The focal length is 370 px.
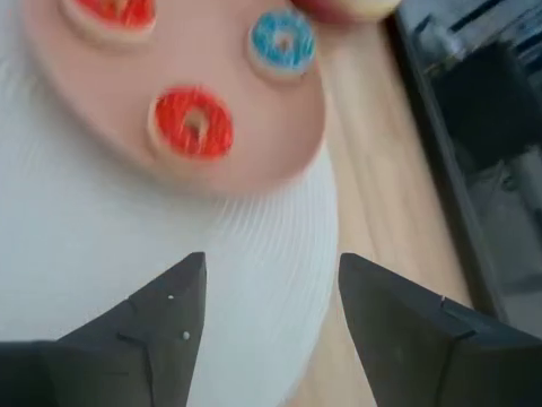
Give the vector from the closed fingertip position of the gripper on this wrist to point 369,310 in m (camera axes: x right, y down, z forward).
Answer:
(0.021, 0.006, -0.020)

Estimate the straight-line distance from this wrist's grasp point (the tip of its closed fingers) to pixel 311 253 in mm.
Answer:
139

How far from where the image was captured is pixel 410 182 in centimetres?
36.4

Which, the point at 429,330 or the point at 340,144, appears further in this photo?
the point at 340,144

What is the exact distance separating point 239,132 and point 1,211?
0.135 meters

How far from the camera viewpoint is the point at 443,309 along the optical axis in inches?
2.88

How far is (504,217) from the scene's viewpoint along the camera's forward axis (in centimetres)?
245.0

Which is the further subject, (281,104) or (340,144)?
(340,144)

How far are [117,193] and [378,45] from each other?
360 mm

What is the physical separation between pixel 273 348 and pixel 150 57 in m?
0.180

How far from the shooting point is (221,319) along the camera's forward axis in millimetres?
189

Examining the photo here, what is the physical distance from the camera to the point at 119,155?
183 mm

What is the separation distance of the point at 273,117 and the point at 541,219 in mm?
2651

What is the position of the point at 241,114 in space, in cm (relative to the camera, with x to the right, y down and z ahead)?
(-2.0, -5.7, 23.8)

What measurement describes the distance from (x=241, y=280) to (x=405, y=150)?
0.826 feet

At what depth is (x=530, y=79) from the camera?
6.121 feet

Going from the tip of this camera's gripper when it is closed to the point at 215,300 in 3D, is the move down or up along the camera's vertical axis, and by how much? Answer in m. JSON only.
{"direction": "down", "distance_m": 0.031}

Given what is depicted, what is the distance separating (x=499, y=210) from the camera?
8.027 ft

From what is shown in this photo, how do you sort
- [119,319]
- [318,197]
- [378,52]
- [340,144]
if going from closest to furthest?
[119,319] → [318,197] → [340,144] → [378,52]

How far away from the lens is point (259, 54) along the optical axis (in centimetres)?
25.1

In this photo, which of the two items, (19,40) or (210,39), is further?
(210,39)

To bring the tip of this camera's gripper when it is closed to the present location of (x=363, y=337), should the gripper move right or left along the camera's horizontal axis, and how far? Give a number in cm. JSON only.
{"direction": "right", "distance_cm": 2.0}

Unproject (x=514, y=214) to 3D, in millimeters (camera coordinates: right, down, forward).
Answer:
(1523, 68, 2406)

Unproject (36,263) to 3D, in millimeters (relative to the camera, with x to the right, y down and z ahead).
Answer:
(-97, 25, 144)

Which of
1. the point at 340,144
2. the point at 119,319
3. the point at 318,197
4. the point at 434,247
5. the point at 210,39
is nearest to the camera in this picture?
the point at 119,319

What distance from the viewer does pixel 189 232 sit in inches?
7.64

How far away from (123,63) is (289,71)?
0.365ft
